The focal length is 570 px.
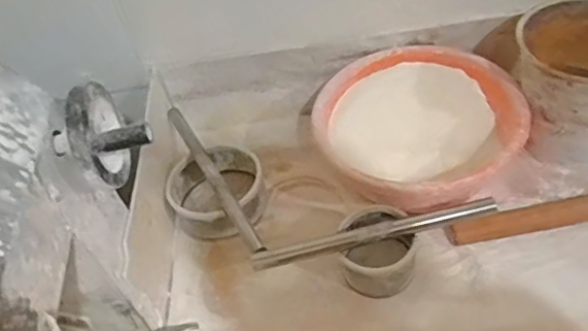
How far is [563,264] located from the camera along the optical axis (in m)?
0.669

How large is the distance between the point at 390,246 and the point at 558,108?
270mm

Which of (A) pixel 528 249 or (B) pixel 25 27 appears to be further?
(B) pixel 25 27

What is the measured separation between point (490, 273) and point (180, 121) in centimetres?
48.4

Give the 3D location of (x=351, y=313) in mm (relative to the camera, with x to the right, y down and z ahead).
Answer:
(71, 176, 679)

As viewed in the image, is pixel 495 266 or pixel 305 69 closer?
pixel 495 266

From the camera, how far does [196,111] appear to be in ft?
2.925

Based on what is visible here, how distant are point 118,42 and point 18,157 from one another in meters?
0.408

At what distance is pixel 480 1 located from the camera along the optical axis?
78.3 centimetres

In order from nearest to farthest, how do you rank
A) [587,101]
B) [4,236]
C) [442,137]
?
[4,236]
[587,101]
[442,137]

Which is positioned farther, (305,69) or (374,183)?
(305,69)

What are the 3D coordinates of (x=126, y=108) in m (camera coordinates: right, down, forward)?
(-0.252, -0.087, 0.904)

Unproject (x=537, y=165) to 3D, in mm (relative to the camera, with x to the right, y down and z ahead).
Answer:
(337, 0, 766)

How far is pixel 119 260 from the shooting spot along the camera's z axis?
0.631 m

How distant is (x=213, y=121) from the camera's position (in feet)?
2.953

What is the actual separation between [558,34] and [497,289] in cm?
34.9

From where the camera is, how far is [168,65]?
861mm

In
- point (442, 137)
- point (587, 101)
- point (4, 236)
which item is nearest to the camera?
point (4, 236)

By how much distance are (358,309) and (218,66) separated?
417 mm

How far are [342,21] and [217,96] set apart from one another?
219 millimetres

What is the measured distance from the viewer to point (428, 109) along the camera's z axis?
797 mm

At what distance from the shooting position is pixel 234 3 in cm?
84.7

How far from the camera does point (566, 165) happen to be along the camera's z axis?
747 millimetres
